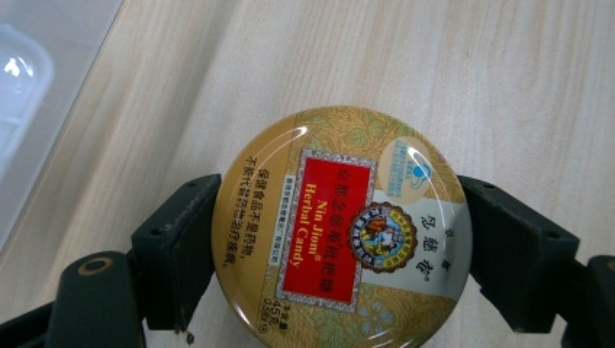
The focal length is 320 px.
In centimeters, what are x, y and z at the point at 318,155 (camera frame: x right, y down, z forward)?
(0.3, -0.4, 7.7)

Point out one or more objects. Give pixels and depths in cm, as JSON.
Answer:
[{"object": "round gold candy tin", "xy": [341, 232], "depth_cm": 7.3}]

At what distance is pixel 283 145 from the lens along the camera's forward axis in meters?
0.078

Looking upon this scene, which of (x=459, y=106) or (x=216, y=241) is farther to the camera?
(x=459, y=106)

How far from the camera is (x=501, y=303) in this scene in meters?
0.074

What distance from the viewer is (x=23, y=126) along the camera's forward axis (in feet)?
0.386

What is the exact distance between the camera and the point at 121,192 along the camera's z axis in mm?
112

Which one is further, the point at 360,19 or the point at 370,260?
the point at 360,19

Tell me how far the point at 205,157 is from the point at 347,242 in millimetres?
66

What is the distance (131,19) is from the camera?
126mm

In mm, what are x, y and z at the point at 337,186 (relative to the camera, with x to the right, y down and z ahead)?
(7, 3, 75)

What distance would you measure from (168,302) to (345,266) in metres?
0.039

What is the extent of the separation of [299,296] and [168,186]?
0.222ft

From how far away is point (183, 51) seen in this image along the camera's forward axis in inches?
4.85

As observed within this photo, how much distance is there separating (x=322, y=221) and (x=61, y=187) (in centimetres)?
10.0

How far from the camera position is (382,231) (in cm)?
7.3

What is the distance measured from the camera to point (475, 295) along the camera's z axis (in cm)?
10.5
